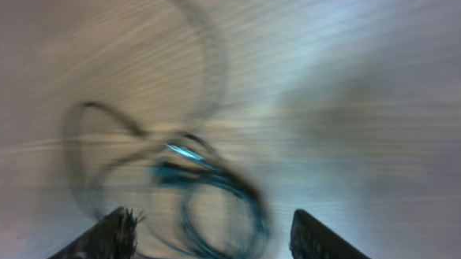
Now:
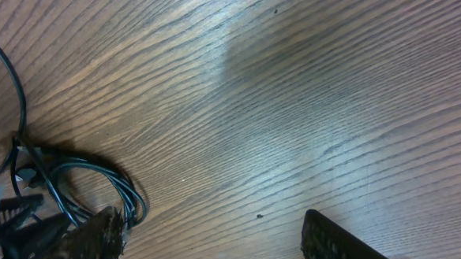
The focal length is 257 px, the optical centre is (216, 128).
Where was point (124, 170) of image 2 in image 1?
[263, 210]
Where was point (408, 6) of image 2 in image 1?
out of view
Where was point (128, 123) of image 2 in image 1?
[300, 168]
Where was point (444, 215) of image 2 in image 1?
out of view
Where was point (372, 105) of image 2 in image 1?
out of view
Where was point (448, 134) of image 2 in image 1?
out of view
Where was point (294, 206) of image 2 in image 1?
out of view
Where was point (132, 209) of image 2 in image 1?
[248, 250]
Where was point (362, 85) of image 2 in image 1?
out of view
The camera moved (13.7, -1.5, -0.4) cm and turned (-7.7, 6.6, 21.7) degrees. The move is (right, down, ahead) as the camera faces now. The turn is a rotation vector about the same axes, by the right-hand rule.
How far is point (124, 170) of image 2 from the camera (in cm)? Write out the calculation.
Same point in image 1: (263, 210)
Lens distortion: small
Without the rotation = (263, 210) rotated by (7.7, -6.6, -21.7) degrees = (252, 156)
Disparity in x = 252 - 124 = 128 px
Pixels from centre = 252 - 216 = 36 px
Depth = (focal length · move right - pixels from centre · move ahead) / disparity = (257 · 13.7 - 36 · (-0.4)) / 128 = (3520.9 - (-14.4)) / 128 = 3535.3 / 128 = 27.6 cm
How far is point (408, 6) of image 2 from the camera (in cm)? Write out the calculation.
Same point in image 1: out of view, so can't triangulate
Depth by eye ≈ 16.8 cm
